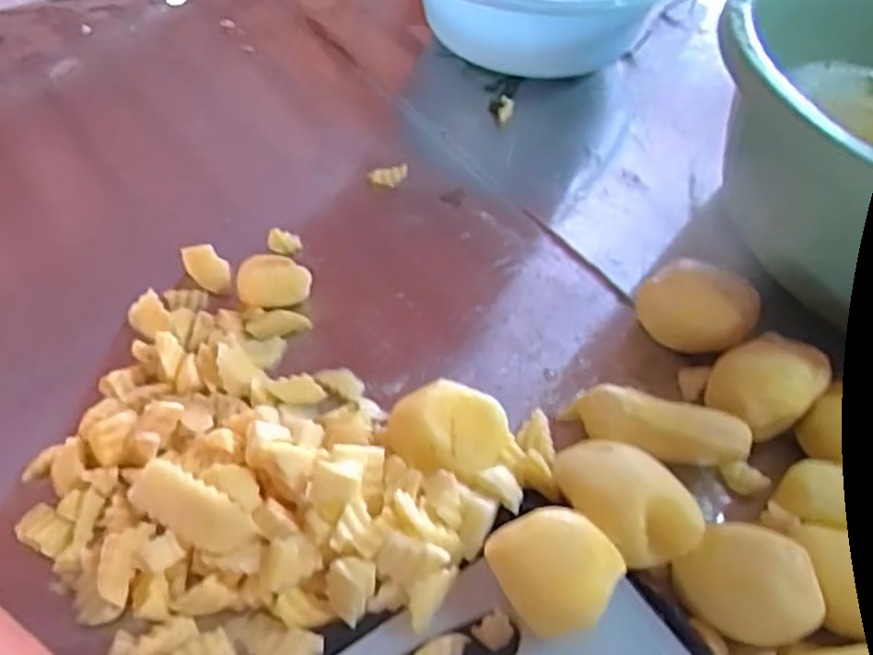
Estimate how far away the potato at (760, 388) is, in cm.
44.1
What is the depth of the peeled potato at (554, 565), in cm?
35.2
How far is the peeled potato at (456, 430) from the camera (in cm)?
41.8
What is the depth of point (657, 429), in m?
0.413
